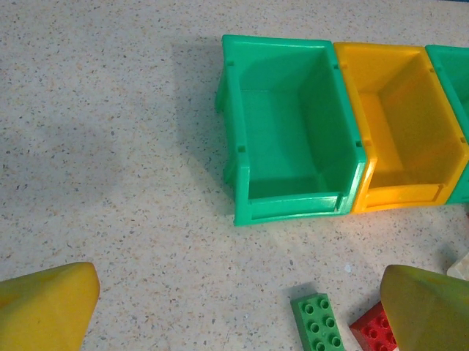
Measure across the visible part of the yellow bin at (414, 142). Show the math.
Physical size ≈ 18.2 cm
Edge pixels: (396, 45), (413, 205)
Apparent size = √((413 - 396)² + (205 - 45)²) = 161 px
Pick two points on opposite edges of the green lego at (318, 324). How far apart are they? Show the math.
Physical size ≈ 3.5 cm
Edge pixels: (298, 331), (335, 320)
Apparent size = √((335 - 298)² + (331 - 320)²) = 39 px
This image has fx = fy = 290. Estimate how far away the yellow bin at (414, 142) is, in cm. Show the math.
Depth = focal length · physical size / apparent size = 290 · 18.2 / 161 = 32.8 cm
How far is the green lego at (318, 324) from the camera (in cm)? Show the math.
Depth = focal length · physical size / apparent size = 290 · 3.5 / 39 = 26.0 cm
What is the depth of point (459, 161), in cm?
29.0
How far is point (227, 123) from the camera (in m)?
0.316
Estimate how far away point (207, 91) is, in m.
0.347
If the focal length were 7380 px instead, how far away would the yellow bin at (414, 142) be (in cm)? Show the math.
Depth = focal length · physical size / apparent size = 7380 · 18.2 / 161 = 834.3 cm
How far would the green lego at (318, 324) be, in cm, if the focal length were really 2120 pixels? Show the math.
Depth = focal length · physical size / apparent size = 2120 · 3.5 / 39 = 190.3 cm
